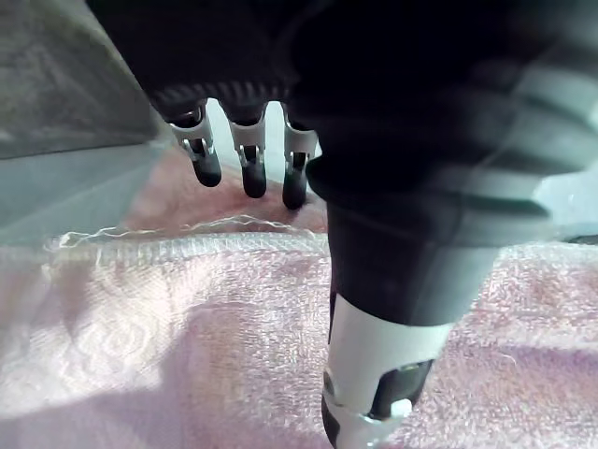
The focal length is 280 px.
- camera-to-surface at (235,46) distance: 62 millimetres
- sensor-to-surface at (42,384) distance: 119 millimetres
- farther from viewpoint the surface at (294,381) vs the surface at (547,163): The surface at (294,381)
